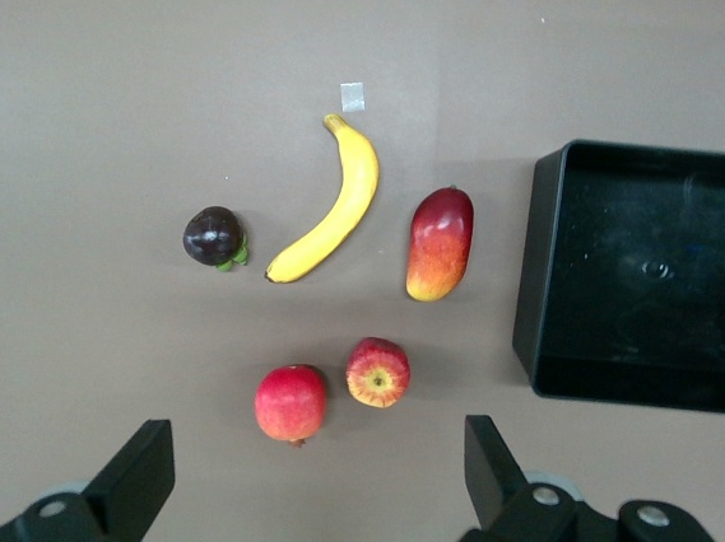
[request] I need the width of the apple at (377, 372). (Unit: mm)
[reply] That'd be about 65 millimeters.
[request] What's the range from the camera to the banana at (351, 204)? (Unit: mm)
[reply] 511 millimeters from the camera.
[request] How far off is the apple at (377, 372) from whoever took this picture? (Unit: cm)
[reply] It's 49.9 centimeters away.
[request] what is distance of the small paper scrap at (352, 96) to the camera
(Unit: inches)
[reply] About 20.9 inches from the camera.
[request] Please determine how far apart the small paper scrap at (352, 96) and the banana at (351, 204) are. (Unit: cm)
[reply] The distance is about 12.0 centimeters.
